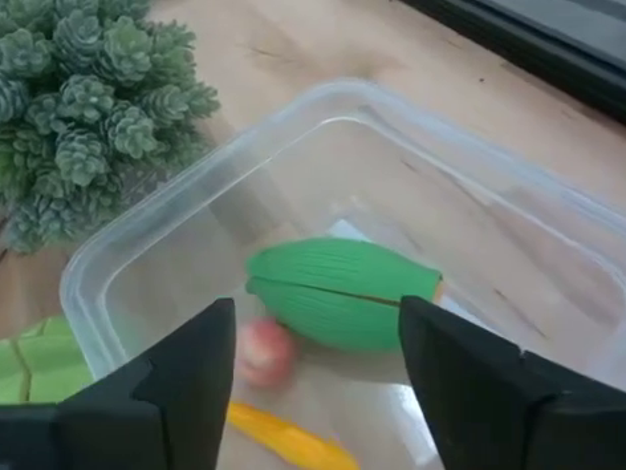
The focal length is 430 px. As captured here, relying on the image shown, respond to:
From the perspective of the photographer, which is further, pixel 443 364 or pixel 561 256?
pixel 561 256

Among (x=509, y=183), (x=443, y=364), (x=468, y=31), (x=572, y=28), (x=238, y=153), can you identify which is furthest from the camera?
(x=468, y=31)

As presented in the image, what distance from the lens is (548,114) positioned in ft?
0.897

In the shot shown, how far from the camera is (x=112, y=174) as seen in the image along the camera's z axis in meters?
0.196

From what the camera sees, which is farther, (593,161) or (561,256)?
(593,161)

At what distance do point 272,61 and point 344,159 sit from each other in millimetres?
134

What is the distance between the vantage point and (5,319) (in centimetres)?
24.8

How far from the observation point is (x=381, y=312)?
0.169 m

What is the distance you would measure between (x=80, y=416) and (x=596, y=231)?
0.531 ft

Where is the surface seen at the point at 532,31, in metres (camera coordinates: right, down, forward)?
(0.144, -0.135, 0.297)

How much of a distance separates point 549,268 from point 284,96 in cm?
21.4

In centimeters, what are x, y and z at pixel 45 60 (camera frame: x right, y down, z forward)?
(-11.0, -7.2, 16.8)

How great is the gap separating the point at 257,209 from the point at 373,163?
77mm

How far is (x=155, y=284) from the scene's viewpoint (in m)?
0.246

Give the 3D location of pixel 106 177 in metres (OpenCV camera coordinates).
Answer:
(-0.099, -0.028, 0.198)

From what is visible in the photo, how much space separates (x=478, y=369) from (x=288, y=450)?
0.422 ft

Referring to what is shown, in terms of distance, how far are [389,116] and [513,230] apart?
92mm

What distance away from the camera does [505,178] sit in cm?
17.0

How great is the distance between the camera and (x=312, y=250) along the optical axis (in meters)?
0.188

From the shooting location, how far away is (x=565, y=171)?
24.8 cm

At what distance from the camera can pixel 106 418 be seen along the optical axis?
1.65 inches

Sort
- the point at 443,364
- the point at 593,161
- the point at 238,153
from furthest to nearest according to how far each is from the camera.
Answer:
the point at 593,161
the point at 238,153
the point at 443,364

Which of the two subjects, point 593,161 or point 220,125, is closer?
point 593,161
